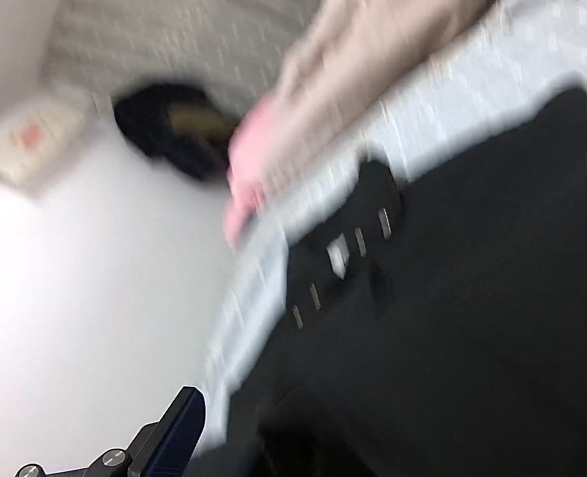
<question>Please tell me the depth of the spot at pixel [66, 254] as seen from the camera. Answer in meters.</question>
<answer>1.616 m</answer>
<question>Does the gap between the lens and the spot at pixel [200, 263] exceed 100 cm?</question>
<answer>Yes</answer>
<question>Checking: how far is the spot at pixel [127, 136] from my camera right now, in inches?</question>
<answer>90.4 in</answer>
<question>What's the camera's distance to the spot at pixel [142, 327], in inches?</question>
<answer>64.9 in</answer>
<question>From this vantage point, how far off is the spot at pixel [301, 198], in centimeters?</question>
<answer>76.3 cm</answer>
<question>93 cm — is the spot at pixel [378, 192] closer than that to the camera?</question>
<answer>Yes</answer>
